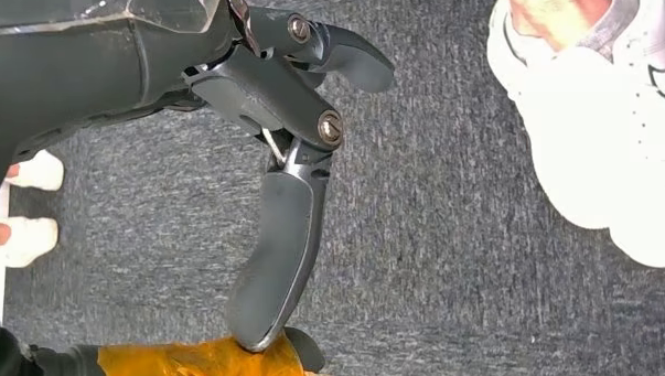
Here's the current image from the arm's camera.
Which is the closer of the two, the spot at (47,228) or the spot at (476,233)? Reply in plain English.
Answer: Comparing how far the spot at (47,228) and the spot at (476,233) are from the camera, the nearer is the spot at (476,233).
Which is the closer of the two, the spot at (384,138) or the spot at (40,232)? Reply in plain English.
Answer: Comparing how far the spot at (384,138) and the spot at (40,232) are from the camera, the nearer is the spot at (384,138).
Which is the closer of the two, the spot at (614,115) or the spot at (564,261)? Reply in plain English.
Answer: Comparing how far the spot at (614,115) and the spot at (564,261) are from the camera, the nearer is the spot at (614,115).
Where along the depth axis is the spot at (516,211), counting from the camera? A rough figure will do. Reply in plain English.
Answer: The estimated depth of the spot at (516,211) from the camera is 622 millimetres.
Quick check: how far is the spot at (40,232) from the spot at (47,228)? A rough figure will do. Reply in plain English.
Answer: Measured point to point, the spot at (40,232) and the spot at (47,228) are 20 millimetres apart.
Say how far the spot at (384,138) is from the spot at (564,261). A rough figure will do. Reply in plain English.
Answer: The distance of the spot at (384,138) from the spot at (564,261) is about 294 millimetres.
